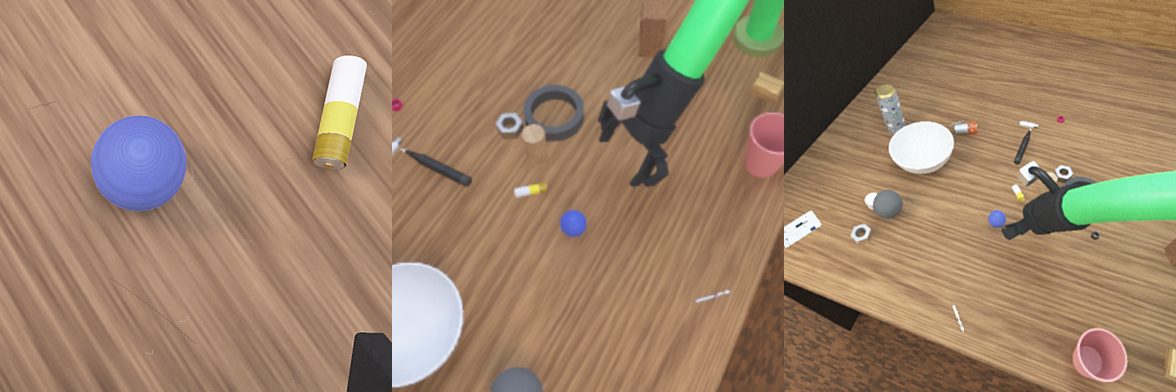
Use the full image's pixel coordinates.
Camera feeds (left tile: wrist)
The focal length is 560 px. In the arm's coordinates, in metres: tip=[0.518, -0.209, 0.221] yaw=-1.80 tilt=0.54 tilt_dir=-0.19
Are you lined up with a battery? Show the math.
Battery: pixel (339, 112)
Where the gripper would land: (145, 350)
Gap right in the picture: about 0.085 m
Gap up in the picture: about 0.101 m
Picture right, in the arm's axes = (cos(yaw), sin(yaw)) = (cos(-1.80), sin(-1.80)) = (-0.227, -0.974)
Picture up, in the arm's axes = (-sin(yaw), cos(yaw)) = (0.974, -0.227)
Move = gap right * picture right + gap up * picture up = 0.085 * (-0.227, -0.974) + 0.101 * (0.974, -0.227) = (0.079, -0.106) m
Goal = tip + move = (0.518, -0.209) + (0.079, -0.106) = (0.597, -0.315) m
Length of the move = sqrt(0.079^2 + (-0.106)^2) = 0.132 m
Lined up (within 0.02 m)? 0.132 >= 0.02, so no
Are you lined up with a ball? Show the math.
Ball: pixel (138, 163)
Where the gripper would land: (145, 350)
Gap right in the picture: about -0.003 m
Gap up in the picture: about 0.070 m
Picture right, in the arm's axes = (cos(yaw), sin(yaw)) = (cos(-1.80), sin(-1.80)) = (-0.227, -0.974)
Picture up, in the arm's axes = (-sin(yaw), cos(yaw)) = (0.974, -0.227)
Move = gap right * picture right + gap up * picture up = -0.003 * (-0.227, -0.974) + 0.070 * (0.974, -0.227) = (0.069, -0.013) m
Goal = tip + move = (0.518, -0.209) + (0.069, -0.013) = (0.587, -0.222) m
Length of the move = sqrt(0.069^2 + (-0.013)^2) = 0.070 m
Lined up (within 0.02 m)? 0.070 >= 0.02, so no
